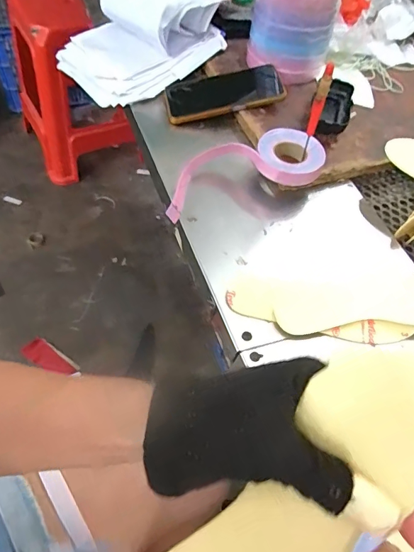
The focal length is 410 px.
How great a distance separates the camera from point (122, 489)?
1.300 ft

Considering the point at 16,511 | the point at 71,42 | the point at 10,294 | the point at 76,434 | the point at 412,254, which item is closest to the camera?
the point at 76,434

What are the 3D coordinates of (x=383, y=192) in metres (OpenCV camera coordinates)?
(0.239, -0.112, 0.567)

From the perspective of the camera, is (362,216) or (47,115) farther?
(47,115)

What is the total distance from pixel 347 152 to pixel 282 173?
113 mm

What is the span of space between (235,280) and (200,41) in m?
0.425

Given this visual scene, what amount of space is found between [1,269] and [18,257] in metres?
0.065

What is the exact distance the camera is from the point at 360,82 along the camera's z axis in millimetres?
641

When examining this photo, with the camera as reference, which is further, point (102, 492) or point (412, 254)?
point (412, 254)

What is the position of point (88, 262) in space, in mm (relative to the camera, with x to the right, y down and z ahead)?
(-374, -41, 1299)

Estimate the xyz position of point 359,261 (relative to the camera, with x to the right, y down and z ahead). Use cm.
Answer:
(17.2, -1.6, 46.4)

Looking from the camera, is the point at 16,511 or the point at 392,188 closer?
the point at 16,511

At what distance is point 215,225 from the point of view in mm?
473

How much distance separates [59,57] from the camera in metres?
0.626

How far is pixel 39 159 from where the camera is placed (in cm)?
151.6

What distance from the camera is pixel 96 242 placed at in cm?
132.4

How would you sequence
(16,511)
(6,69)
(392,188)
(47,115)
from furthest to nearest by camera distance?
1. (6,69)
2. (47,115)
3. (392,188)
4. (16,511)

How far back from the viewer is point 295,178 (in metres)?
0.494

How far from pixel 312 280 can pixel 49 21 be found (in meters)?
1.344

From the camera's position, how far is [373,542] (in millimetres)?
172

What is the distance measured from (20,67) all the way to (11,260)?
0.877 m

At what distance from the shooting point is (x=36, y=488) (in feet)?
1.269

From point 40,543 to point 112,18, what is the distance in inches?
28.38
